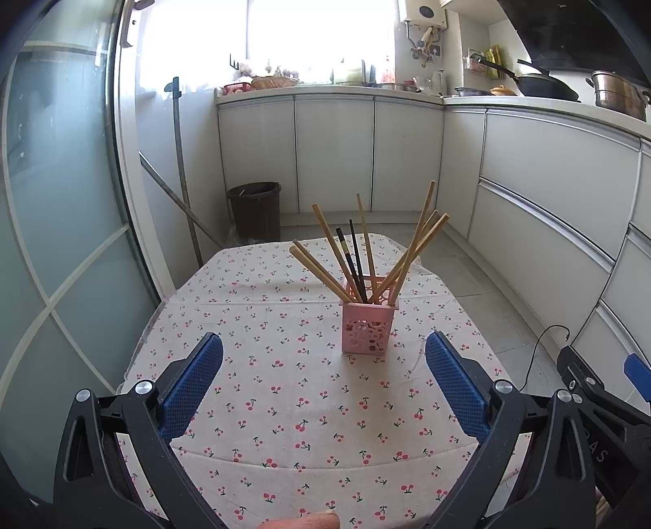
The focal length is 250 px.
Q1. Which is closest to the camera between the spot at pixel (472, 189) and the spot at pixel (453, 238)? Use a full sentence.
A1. Of the spot at pixel (472, 189) and the spot at pixel (453, 238), nearest the camera position is the spot at pixel (472, 189).

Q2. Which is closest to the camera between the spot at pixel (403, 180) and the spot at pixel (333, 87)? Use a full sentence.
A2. Of the spot at pixel (403, 180) and the spot at pixel (333, 87), nearest the camera position is the spot at pixel (333, 87).

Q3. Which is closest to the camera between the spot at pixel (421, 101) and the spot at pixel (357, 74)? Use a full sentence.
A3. Of the spot at pixel (421, 101) and the spot at pixel (357, 74), nearest the camera position is the spot at pixel (421, 101).

